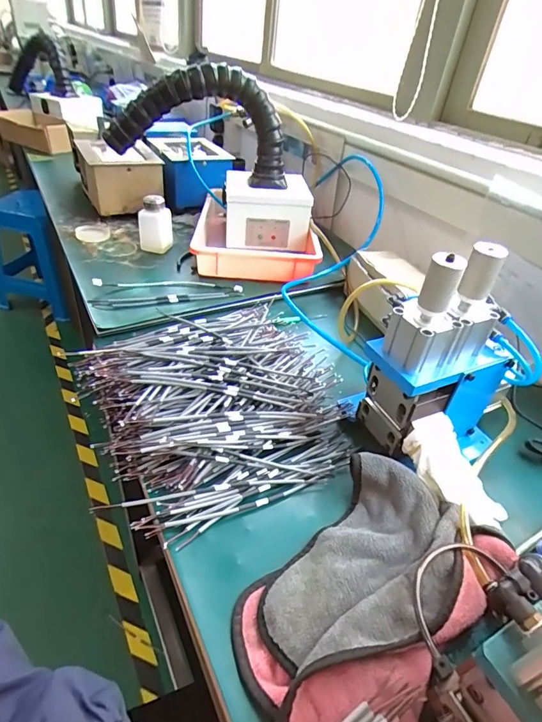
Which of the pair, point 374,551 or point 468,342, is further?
point 468,342

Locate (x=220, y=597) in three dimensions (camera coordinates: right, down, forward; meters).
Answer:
(-0.046, 0.218, 0.383)

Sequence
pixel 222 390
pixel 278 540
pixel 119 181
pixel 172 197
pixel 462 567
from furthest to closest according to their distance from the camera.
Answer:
pixel 172 197
pixel 119 181
pixel 222 390
pixel 278 540
pixel 462 567

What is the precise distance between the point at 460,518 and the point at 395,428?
0.116m

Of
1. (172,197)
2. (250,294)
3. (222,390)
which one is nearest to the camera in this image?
(222,390)

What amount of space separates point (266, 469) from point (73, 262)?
0.577m

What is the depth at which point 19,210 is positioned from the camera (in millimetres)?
1719

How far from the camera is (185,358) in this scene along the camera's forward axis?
0.512 metres

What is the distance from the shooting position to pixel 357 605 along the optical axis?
1.130ft

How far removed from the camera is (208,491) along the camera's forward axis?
0.444 metres

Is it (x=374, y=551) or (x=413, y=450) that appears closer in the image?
(x=374, y=551)

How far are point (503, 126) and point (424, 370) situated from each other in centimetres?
61.8

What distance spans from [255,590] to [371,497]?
15.3cm

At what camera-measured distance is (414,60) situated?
2.572 ft

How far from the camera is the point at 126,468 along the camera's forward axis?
47.5 cm

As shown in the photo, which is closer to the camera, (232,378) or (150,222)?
(232,378)

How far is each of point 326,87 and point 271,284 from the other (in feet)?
3.003

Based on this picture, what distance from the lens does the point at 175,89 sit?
723 mm

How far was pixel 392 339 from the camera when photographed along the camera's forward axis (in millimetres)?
436

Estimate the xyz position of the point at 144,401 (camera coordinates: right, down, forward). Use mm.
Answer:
(-144, 46, 474)

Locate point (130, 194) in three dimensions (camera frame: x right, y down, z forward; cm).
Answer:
(-32.1, -38.0, 94.6)

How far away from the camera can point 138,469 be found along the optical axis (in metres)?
0.471

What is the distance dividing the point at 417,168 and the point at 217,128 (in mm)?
749
